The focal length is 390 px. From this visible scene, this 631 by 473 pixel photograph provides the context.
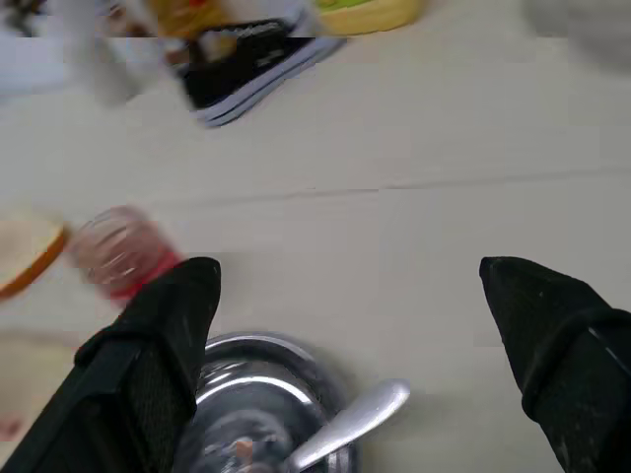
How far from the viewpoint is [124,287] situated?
0.260m

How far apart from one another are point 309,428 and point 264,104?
1.316 ft

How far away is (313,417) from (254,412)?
3.9 cm

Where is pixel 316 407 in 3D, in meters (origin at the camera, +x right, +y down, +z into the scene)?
(0.003, 0.089, 0.201)

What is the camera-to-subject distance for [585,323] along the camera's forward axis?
64 millimetres

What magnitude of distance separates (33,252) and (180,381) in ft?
1.429

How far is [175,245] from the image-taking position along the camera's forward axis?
357 mm

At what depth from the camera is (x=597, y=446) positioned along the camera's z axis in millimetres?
60

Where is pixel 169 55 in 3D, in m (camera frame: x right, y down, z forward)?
(-0.202, -0.257, 0.552)

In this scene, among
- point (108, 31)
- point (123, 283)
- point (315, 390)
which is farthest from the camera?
point (108, 31)

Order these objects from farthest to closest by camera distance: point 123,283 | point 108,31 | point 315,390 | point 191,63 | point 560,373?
point 108,31 → point 191,63 → point 123,283 → point 315,390 → point 560,373

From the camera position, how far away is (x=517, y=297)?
8.4 centimetres

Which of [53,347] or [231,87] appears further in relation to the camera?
[231,87]

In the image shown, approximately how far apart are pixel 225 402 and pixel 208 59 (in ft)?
1.318

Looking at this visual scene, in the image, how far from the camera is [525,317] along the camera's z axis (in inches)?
3.19

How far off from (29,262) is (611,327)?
1.567 feet

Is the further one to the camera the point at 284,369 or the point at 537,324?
the point at 284,369

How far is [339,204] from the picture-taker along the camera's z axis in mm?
330

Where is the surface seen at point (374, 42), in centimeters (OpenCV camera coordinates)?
(8.4, -25.8, 51.7)

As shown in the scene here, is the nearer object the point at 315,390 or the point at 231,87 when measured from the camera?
the point at 315,390

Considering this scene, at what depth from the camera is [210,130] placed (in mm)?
491

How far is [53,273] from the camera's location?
0.393 metres

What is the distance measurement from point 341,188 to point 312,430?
0.204 m
